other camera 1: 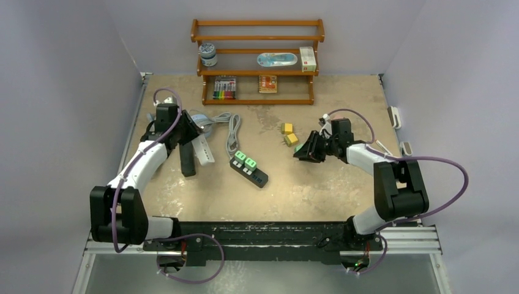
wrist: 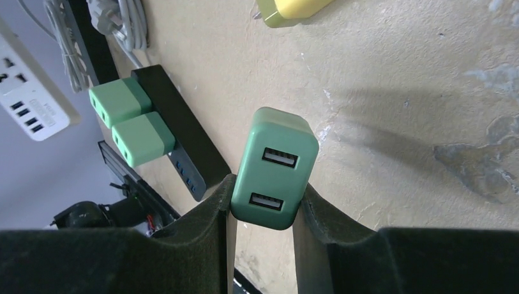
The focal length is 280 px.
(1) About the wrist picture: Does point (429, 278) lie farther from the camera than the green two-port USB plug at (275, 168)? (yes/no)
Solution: No
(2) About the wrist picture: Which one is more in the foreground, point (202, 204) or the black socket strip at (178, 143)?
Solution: Point (202, 204)
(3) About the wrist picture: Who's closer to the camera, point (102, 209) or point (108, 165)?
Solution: Point (102, 209)
